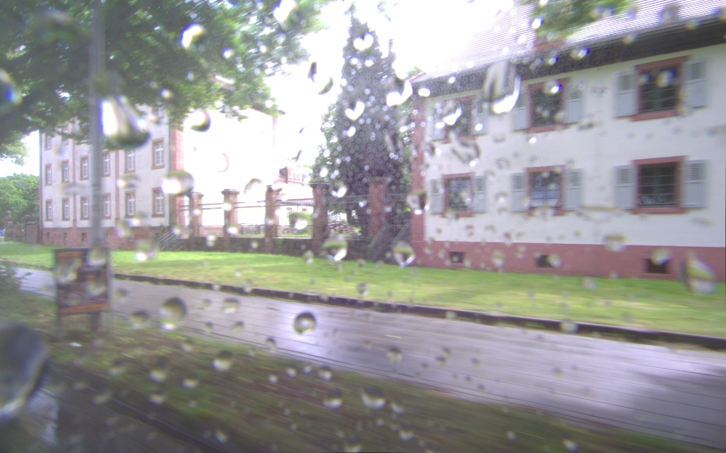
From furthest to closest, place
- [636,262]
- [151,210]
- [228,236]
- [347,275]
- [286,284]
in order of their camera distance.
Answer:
[151,210], [228,236], [636,262], [347,275], [286,284]

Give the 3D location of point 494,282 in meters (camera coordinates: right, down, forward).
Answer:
(3.24, 1.18, 9.23)

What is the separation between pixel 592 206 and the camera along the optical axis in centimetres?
1256

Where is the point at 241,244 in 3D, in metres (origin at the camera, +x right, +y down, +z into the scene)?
(-7.11, 0.60, 21.68)

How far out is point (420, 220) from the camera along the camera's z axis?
51.9ft

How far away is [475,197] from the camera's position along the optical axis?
1454cm

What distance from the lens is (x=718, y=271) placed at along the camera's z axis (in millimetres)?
10805

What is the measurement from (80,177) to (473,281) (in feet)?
122

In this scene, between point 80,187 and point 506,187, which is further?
point 80,187

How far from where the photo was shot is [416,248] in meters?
15.9

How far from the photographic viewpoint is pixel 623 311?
570 cm

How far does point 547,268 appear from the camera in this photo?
1317cm

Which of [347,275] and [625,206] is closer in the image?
[347,275]

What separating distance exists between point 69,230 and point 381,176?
32.2 m

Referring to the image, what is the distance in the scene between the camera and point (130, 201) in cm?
2874

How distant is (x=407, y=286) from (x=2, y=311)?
24.8 feet

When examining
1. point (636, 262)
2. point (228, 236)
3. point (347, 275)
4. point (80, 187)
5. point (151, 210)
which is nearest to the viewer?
point (347, 275)

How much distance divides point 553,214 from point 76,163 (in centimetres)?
3838

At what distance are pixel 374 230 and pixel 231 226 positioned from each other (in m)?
9.96

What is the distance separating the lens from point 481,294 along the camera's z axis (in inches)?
287

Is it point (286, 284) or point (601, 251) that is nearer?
point (286, 284)

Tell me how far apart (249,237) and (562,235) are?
15912 millimetres

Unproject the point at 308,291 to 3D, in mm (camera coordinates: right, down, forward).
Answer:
(-1142, 1171, 7704)
